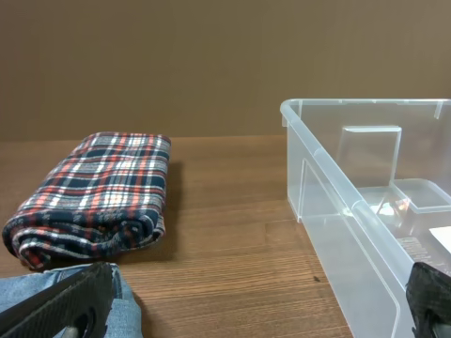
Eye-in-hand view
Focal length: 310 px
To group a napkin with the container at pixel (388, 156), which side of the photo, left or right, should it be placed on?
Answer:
Right.
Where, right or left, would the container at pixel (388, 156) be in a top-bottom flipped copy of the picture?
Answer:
Right.
